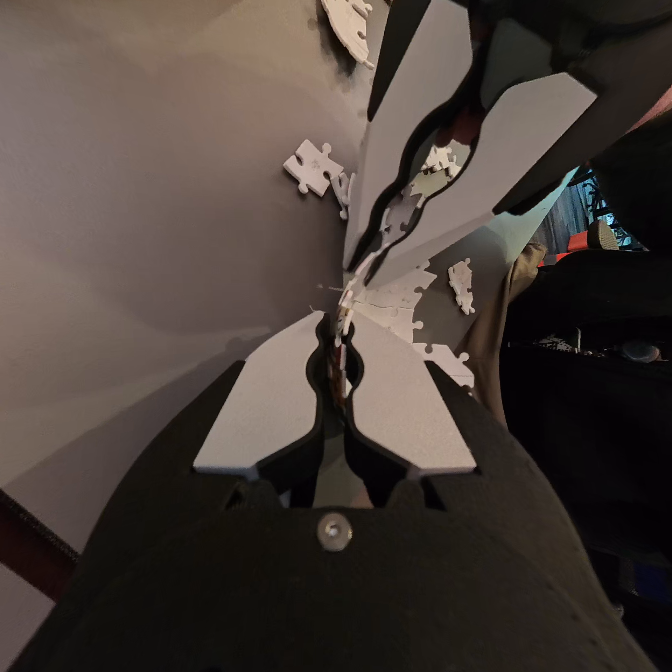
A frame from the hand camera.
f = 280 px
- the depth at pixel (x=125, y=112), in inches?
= 4.2
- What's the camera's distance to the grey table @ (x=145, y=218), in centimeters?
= 10.8
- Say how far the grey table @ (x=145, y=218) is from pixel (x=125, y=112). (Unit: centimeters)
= 3.9
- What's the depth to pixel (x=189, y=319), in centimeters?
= 11.6
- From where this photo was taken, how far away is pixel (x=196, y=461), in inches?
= 2.5
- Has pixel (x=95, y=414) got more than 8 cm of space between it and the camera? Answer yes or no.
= yes
